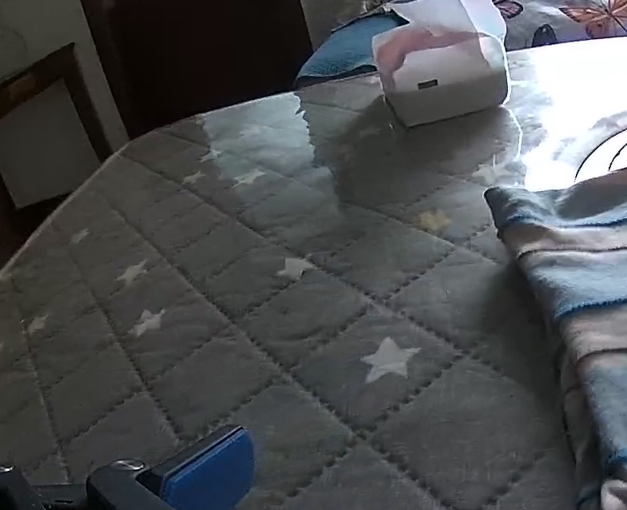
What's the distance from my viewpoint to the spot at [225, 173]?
47.9 centimetres
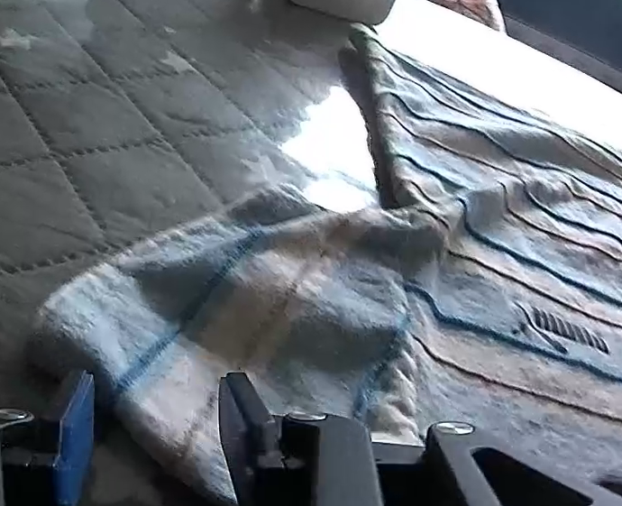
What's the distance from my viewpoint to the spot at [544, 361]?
25.7 centimetres
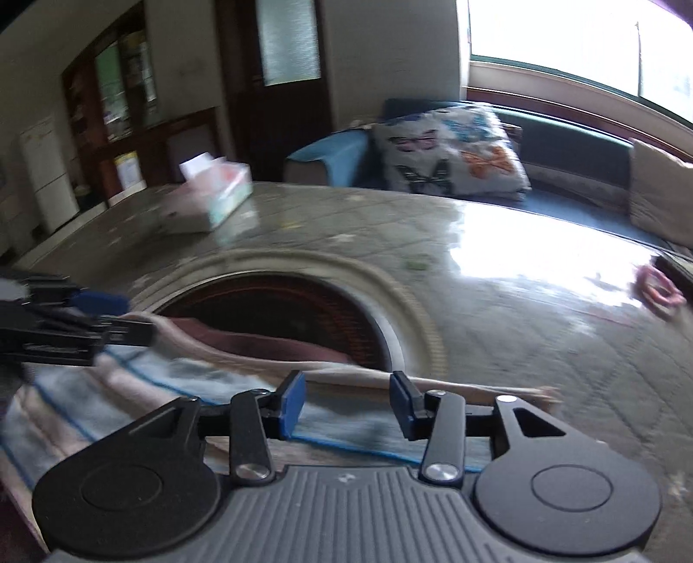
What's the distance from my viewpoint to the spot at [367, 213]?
37.9 centimetres
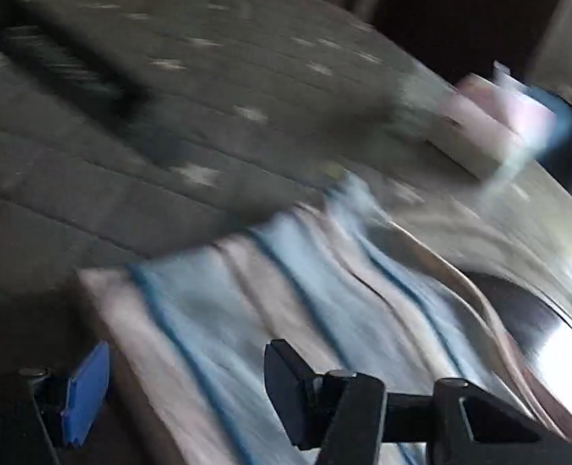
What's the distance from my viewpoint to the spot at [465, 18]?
208.1 centimetres
